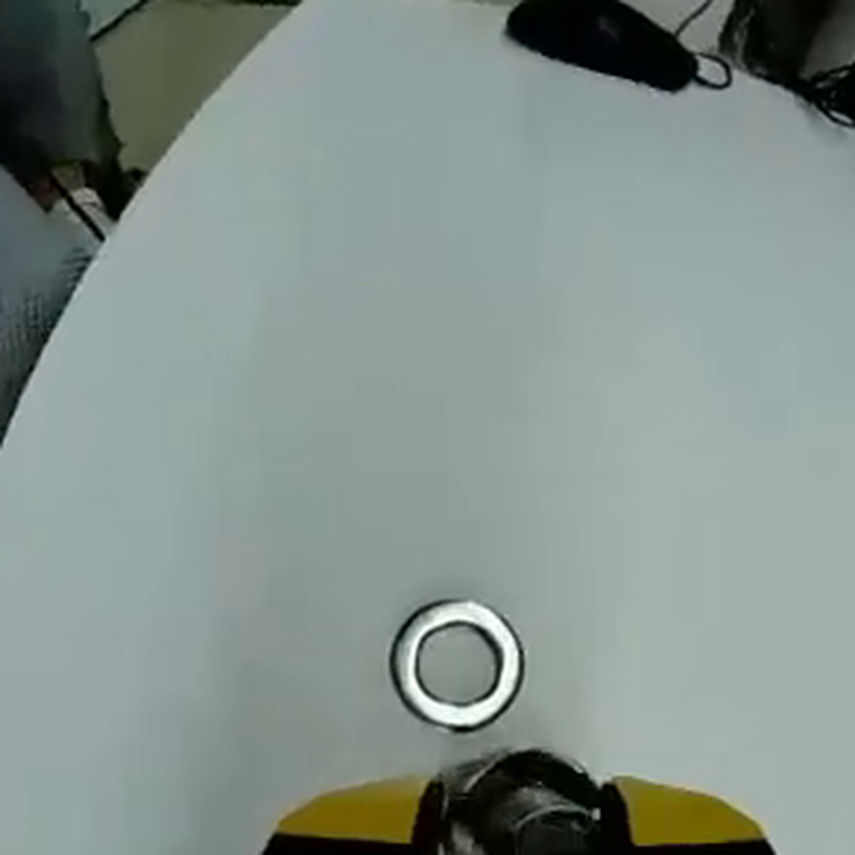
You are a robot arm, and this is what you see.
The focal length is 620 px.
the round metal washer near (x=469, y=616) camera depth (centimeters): 17.1
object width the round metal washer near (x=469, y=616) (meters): 0.036
